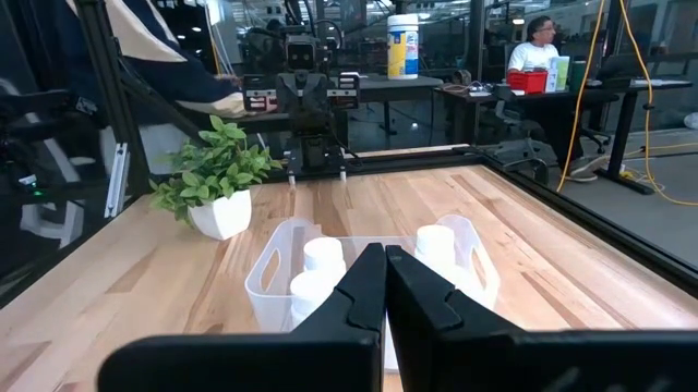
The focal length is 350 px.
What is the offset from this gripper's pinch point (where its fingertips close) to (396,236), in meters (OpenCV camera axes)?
(0.047, 0.037, 0.392)

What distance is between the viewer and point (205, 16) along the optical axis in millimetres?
3243

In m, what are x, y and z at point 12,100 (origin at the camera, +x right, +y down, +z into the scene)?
(-0.694, -0.196, 0.708)

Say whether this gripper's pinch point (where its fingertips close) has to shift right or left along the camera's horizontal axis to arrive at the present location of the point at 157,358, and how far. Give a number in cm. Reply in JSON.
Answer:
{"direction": "left", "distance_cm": 3.0}

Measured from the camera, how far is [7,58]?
198.0 cm

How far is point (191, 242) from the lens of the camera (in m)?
0.524

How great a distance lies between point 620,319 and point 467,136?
8.112 ft

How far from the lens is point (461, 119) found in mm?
2656

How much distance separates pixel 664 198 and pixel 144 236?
3288mm

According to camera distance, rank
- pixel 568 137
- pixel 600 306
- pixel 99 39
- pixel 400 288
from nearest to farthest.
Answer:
1. pixel 400 288
2. pixel 600 306
3. pixel 99 39
4. pixel 568 137

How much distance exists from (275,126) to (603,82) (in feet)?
9.066

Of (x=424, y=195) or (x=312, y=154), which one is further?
(x=312, y=154)

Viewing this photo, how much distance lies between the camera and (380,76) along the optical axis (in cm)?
138.0

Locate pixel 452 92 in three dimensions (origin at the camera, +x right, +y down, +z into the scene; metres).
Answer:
(0.728, -0.798, 2.667)

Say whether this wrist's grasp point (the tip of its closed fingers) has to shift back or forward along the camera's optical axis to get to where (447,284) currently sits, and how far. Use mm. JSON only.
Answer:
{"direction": "back", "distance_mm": 32}

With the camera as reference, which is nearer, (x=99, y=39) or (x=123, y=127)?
(x=99, y=39)

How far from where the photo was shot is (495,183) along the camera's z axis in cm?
67.9

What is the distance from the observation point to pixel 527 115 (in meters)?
2.619

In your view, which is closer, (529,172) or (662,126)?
(529,172)

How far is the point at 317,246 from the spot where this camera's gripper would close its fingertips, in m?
0.200

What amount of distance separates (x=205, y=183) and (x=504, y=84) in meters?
2.549

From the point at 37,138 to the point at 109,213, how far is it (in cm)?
31.9

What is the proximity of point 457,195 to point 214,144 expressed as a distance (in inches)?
16.14

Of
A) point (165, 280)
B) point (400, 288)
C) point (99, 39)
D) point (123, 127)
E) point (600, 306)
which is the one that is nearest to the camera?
point (400, 288)

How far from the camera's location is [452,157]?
31.90 inches

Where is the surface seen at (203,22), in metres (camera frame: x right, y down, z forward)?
(-1.420, -1.634, 3.266)

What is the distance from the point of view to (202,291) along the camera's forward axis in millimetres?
407
